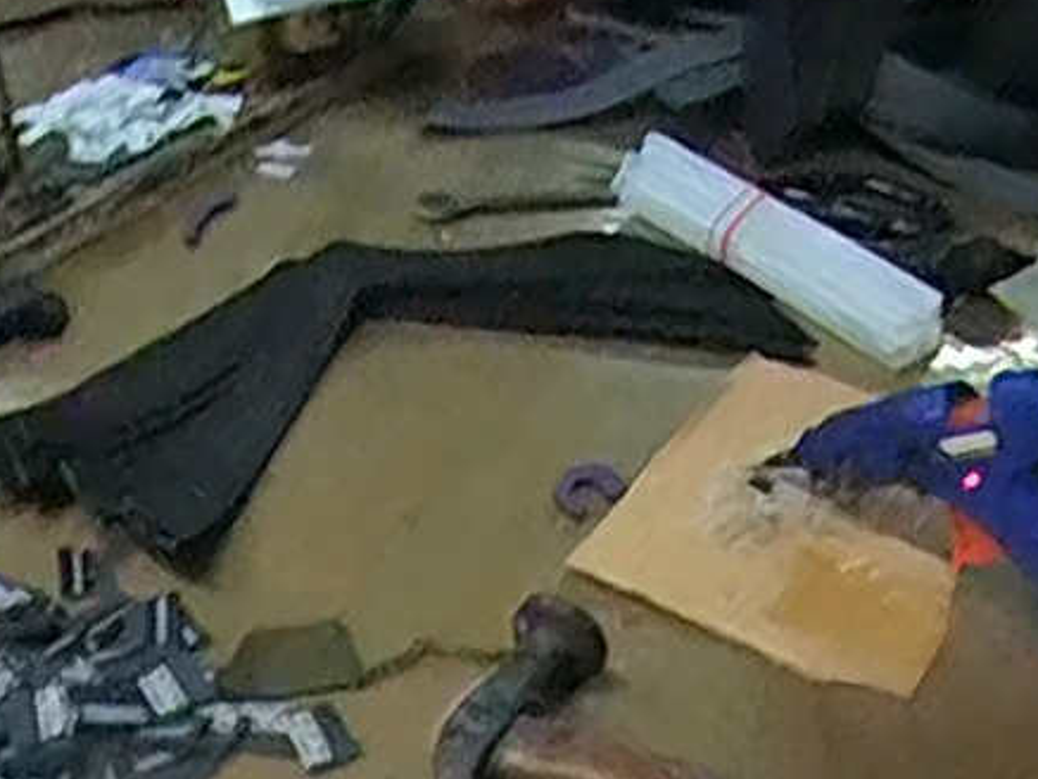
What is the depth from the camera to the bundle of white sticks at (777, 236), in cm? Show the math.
Edge pixels: (622, 160), (938, 346)
Physical size parallel to the image plane ~ 17.4 cm
Size in the image = sqrt((938 - 622)**2 + (346 - 160)**2) = 367 px
Focal length ~ 1450 px
Depth = focal length * physical size / size in the image = 1450 * 17.4 / 367 = 68.7 cm
